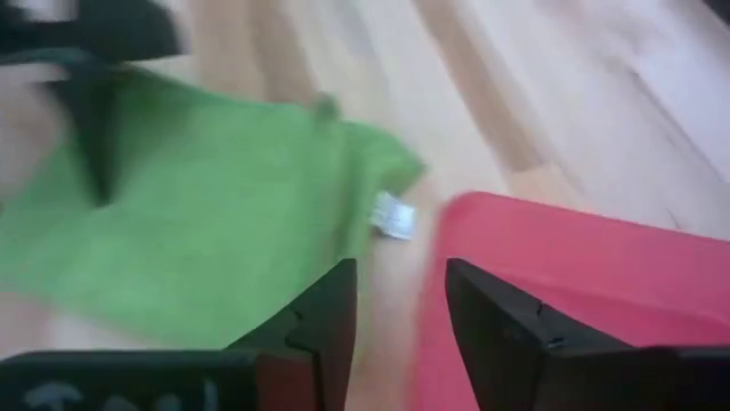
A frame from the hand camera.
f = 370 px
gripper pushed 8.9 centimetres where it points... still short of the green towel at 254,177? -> yes
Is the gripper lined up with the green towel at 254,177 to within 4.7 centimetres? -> no
